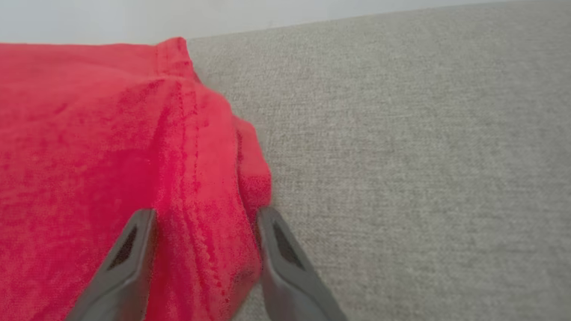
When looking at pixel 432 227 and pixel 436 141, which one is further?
pixel 436 141

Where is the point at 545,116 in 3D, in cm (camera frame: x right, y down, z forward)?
(8.9, -1.5, 14.4)

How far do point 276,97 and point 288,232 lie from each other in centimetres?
9.4

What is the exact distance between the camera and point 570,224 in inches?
4.20

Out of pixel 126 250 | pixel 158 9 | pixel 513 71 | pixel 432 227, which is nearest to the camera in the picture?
pixel 126 250

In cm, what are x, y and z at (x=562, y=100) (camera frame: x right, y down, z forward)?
(9.8, -2.1, 14.9)

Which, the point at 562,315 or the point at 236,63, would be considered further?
the point at 236,63

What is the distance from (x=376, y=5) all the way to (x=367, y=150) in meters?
0.316

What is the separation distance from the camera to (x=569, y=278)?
94 millimetres

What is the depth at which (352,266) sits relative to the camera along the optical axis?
0.101 metres

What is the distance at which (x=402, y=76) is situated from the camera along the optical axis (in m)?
0.178

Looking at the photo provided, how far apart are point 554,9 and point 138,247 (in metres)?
0.243

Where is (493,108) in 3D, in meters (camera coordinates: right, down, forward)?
(0.075, -0.018, 0.150)

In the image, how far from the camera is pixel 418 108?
155mm

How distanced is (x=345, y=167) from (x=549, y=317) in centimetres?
6.8

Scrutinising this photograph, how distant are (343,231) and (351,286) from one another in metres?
0.019

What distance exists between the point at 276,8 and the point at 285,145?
0.314 meters

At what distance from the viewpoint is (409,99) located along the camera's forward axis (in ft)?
0.529

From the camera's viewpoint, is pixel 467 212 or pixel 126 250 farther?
pixel 467 212

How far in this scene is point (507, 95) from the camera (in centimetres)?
15.6

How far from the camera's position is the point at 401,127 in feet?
0.482

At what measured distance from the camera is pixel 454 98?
158 mm

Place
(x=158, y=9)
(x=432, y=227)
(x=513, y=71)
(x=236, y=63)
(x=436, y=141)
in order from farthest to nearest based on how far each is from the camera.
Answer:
(x=158, y=9) → (x=236, y=63) → (x=513, y=71) → (x=436, y=141) → (x=432, y=227)
